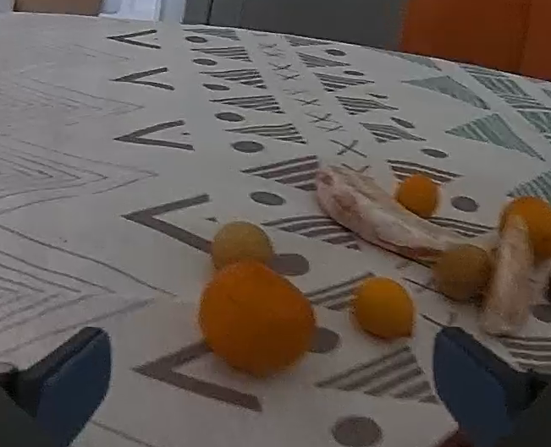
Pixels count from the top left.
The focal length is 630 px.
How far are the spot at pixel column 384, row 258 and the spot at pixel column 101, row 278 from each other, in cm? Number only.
13.3
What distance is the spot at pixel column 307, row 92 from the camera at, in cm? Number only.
44.7
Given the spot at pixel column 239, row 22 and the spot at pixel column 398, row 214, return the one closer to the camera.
spot at pixel column 398, row 214
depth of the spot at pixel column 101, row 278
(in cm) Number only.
24.6
